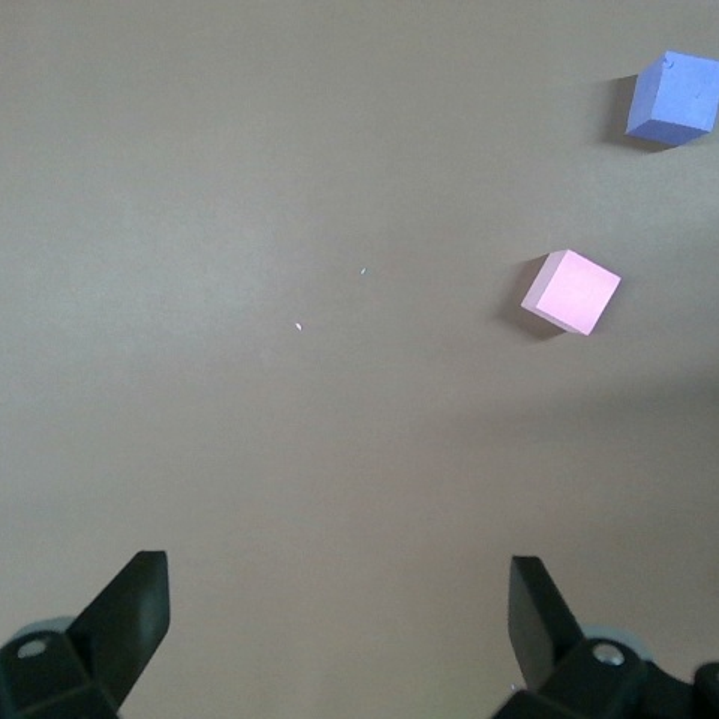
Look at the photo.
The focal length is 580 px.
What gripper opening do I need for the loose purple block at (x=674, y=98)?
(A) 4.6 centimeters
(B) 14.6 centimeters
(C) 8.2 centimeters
(C)
